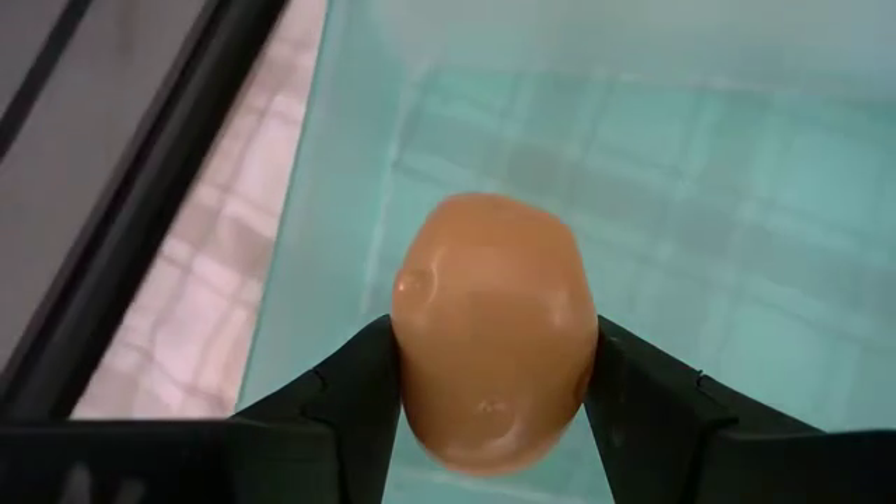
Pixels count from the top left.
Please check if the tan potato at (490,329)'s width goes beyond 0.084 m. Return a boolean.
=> false
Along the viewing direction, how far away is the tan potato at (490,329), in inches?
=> 3.3 in
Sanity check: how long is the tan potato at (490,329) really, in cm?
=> 5.7 cm
